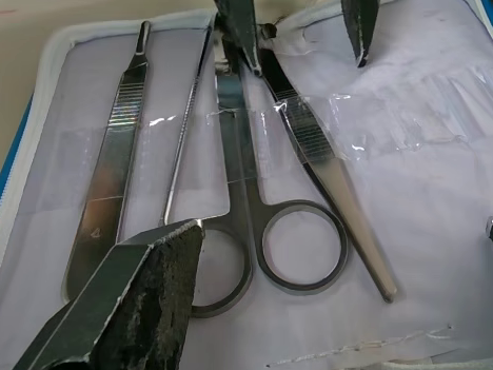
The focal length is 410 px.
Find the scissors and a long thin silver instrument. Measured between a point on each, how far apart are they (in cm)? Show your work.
Scissors: at (250, 218), depth ≈ 11.6 cm
Long thin silver instrument: at (98, 231), depth ≈ 11.2 cm
Difference across the image ≈ 4.1 cm
Depth difference = 11.6 - 11.2 = 0.4 cm
Straight-line distance = √(difference across the image² + depth difference²) = √(4.1² + 0.4²) = 4.1 cm
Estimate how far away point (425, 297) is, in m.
0.098
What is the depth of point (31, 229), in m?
0.116
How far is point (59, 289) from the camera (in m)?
0.104
